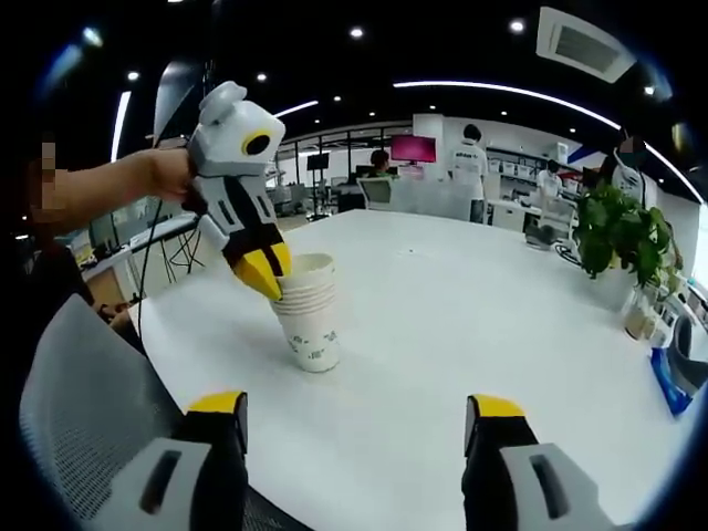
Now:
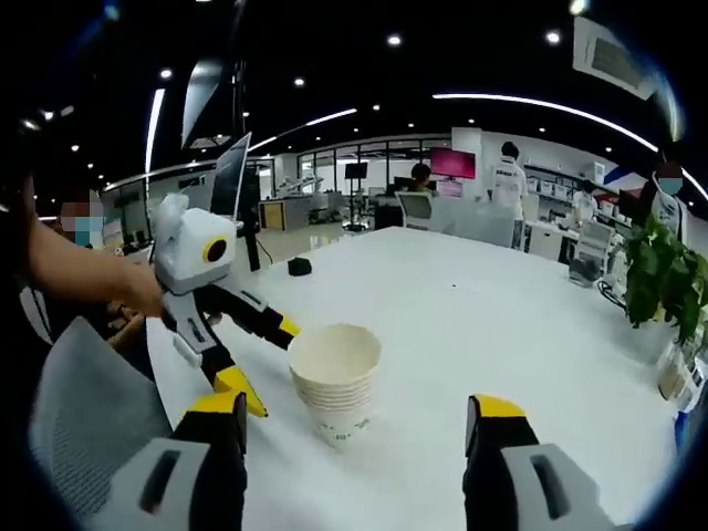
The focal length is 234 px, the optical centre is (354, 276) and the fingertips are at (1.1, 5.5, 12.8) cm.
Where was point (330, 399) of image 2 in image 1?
[302, 308]
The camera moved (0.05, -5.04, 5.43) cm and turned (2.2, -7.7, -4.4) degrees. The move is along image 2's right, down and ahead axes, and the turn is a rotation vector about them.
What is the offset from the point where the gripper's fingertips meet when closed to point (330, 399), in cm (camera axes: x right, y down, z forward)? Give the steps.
Same point in image 1: (302, 308)
Lens distortion: too large to triangulate
Depth by eye ≈ 15.4 cm
Right of the camera ≈ -1.7 cm
Down from the camera ≈ 9.1 cm
Offset = (right, down, depth) - fingertips = (-1.7, 9.1, 15.4) - (1.1, 5.5, 12.8) = (-2.8, 3.6, 2.6) cm
If I closed now, would that point be between the fingertips? no
